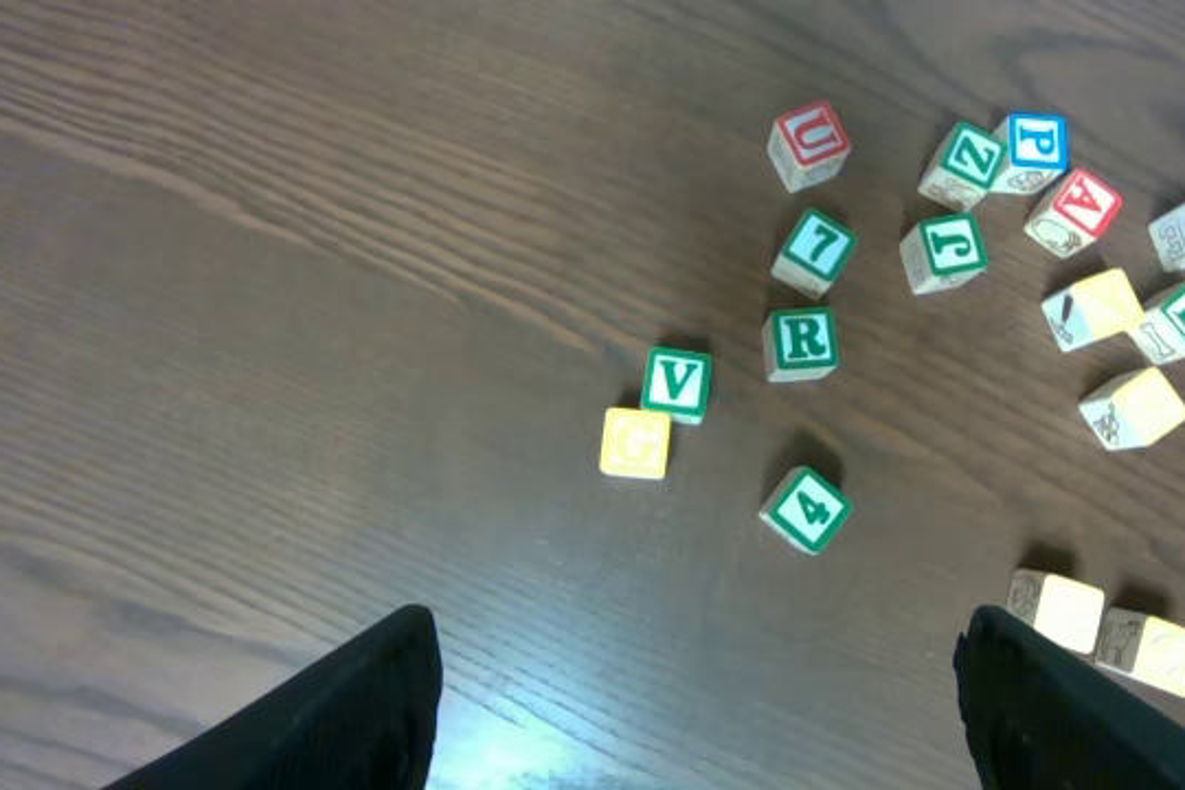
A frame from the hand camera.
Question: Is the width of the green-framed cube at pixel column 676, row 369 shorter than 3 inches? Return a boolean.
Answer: true

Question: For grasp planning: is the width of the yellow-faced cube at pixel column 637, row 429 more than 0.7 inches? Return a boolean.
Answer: true

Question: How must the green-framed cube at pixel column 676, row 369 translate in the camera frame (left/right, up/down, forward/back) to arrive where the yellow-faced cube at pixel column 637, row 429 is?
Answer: 0.7 inches to the left / 1.1 inches down / 0.2 inches back

